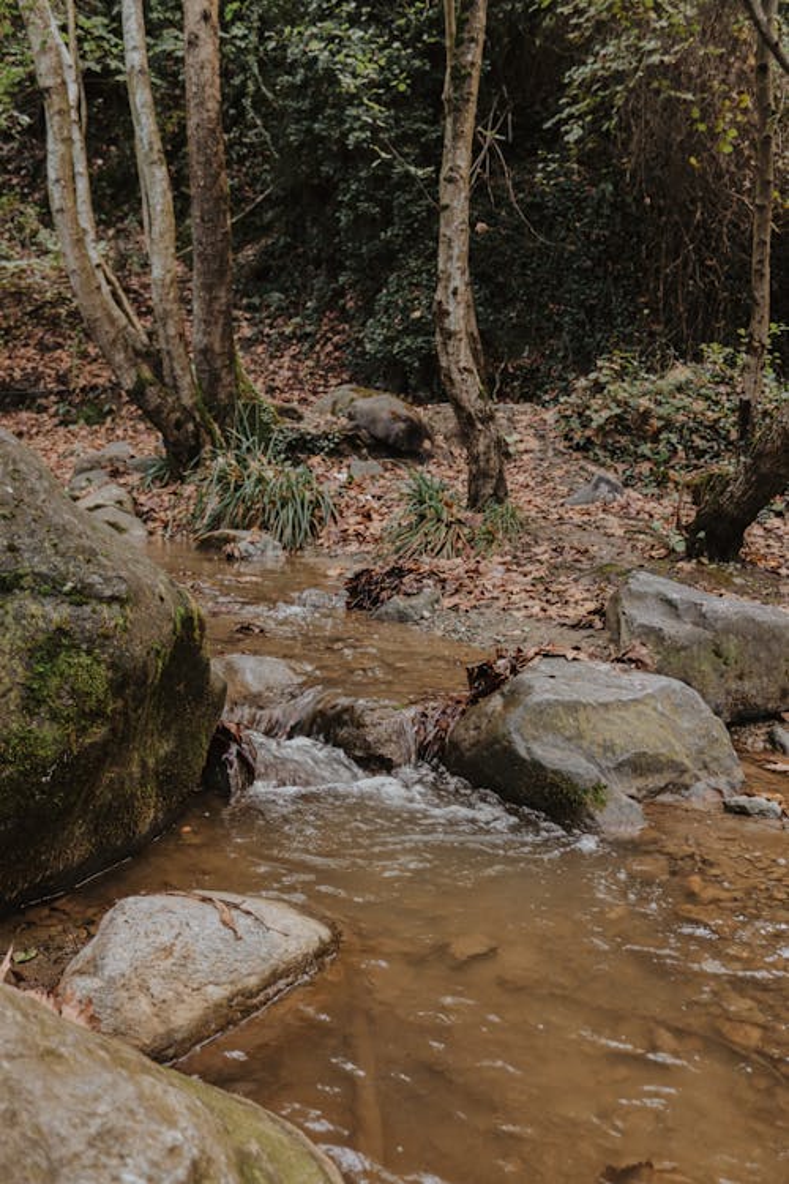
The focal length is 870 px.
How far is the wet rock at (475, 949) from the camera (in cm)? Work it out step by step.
Opposite edges: (447, 955), (495, 941)
Real size ≈ 15.9 cm
Apparent size = √((495 - 447)² + (955 - 941)²) = 50 px
Distance = focal length × real size / apparent size = 870 × 15.9 / 50 = 276.7 cm
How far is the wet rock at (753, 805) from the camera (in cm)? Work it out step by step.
Opposite edges: (723, 802), (782, 809)
Real size ≈ 26.6 cm
Apparent size = √((782 - 723)² + (809 - 802)²) = 59 px
Distance = focal length × real size / apparent size = 870 × 26.6 / 59 = 392.2 cm
